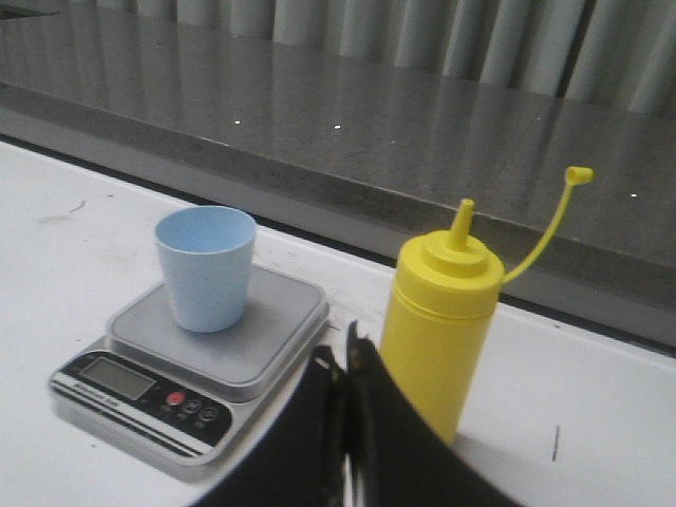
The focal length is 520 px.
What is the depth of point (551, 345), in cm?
50.2
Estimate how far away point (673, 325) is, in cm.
50.0
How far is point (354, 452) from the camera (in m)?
0.093
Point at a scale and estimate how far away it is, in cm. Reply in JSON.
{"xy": [161, 390], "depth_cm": 38.0}
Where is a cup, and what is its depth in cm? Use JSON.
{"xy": [205, 242], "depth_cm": 42.1}
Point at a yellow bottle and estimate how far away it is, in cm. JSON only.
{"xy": [449, 279], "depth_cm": 28.7}
